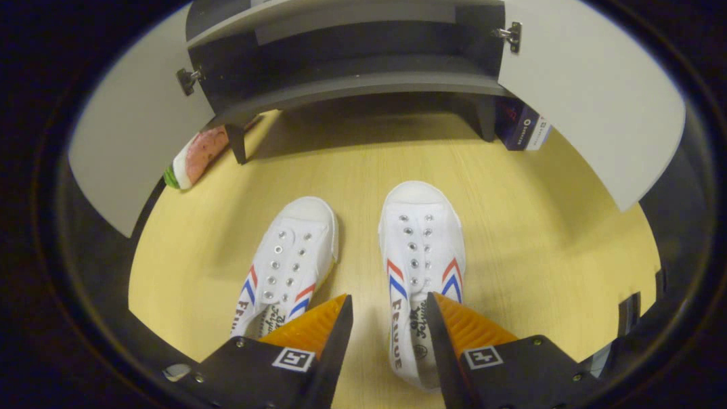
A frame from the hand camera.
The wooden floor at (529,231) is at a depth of 20.6 centimeters.
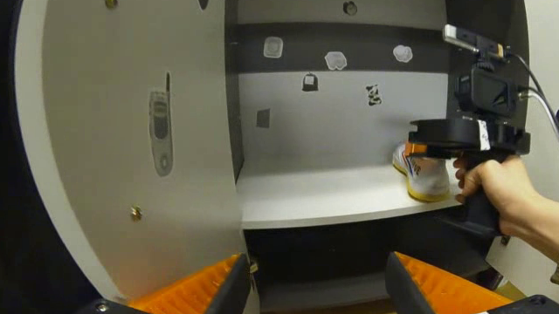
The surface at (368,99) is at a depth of 52.3 centimeters.
